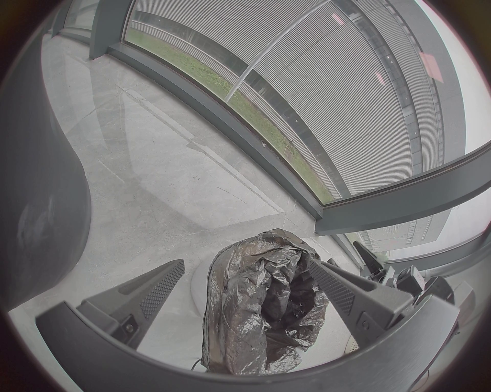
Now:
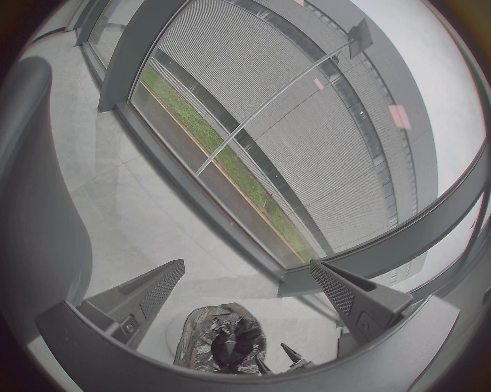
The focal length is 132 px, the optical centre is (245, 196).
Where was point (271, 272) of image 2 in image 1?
[310, 206]
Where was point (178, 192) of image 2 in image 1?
[195, 111]
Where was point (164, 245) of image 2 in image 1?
[183, 170]
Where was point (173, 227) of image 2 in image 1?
[193, 149]
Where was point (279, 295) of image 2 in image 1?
[316, 232]
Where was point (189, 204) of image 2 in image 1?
[210, 124]
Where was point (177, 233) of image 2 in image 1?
[198, 155]
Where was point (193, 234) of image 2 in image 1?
[219, 156]
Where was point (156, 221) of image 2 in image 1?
[171, 142]
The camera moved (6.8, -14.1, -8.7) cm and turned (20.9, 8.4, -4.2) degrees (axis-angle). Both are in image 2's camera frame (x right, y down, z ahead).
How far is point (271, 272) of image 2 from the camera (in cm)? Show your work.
In image 1: (310, 206)
Lens distortion: too large to triangulate
Estimated depth: about 69.4 cm
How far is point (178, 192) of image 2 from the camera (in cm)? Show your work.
In image 1: (195, 111)
Lens distortion: too large to triangulate
Estimated depth: about 55.0 cm
